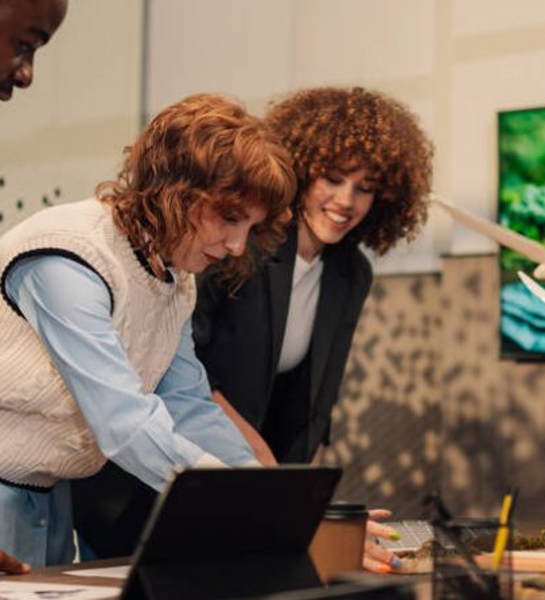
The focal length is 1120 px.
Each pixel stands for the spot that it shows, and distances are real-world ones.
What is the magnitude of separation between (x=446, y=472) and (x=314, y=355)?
2335 mm

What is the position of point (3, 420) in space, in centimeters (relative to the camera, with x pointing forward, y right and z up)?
(156, -37, -17)

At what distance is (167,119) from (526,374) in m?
2.94

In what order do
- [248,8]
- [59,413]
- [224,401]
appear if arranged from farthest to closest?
1. [248,8]
2. [224,401]
3. [59,413]

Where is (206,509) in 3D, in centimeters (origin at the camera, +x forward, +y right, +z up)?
(83, -5, -15)

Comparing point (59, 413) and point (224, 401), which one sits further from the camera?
point (224, 401)

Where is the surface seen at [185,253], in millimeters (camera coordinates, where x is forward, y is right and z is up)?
(1652, -129, 68)

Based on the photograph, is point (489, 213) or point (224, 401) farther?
point (489, 213)

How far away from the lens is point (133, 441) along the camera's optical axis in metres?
1.34

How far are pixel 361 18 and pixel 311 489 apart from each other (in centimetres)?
434

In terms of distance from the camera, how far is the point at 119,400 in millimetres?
1369

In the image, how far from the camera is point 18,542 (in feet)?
5.13

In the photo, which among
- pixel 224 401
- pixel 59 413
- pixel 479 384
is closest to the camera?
pixel 59 413

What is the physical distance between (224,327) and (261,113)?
3128 mm

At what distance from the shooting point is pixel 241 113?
169cm

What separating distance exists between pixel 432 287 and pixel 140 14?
208cm

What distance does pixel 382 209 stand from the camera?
2317 millimetres

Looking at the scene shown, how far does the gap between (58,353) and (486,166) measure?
3.36 m

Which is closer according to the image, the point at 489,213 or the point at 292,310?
the point at 292,310

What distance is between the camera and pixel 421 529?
5.65ft

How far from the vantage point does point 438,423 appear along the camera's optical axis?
15.1 ft

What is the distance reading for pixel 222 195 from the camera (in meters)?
1.61

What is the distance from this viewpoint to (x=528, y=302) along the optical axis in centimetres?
429
